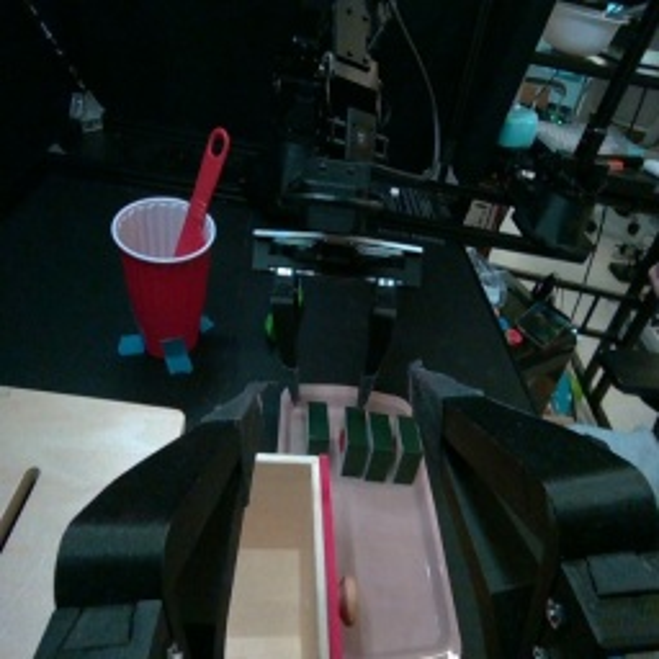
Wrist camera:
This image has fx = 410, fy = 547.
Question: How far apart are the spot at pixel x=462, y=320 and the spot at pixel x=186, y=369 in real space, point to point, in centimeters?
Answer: 35.8 centimeters

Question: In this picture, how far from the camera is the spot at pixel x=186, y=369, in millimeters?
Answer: 419 millimeters

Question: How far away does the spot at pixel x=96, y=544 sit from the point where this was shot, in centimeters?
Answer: 7.0 centimeters

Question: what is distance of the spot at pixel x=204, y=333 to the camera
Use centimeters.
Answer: 45.8 centimeters

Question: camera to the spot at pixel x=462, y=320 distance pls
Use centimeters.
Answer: 55.2 centimeters

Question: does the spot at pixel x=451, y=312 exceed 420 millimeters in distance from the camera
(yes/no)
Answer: yes

